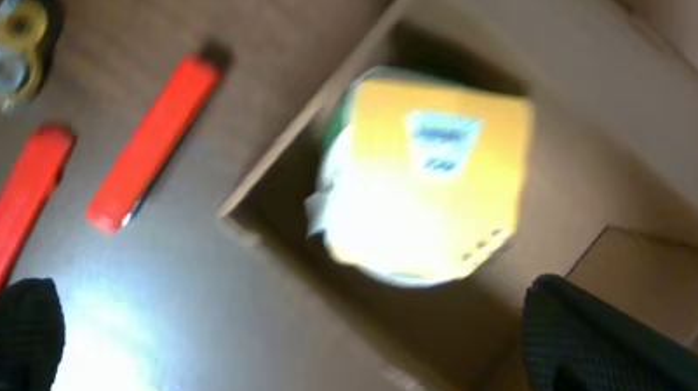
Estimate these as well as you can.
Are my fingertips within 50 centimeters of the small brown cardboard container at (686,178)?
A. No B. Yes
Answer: B
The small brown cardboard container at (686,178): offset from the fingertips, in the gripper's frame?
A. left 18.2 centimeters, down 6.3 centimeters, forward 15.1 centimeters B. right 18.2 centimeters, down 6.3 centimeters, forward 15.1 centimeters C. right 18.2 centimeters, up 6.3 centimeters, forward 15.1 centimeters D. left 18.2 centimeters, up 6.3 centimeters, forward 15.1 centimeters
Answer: B
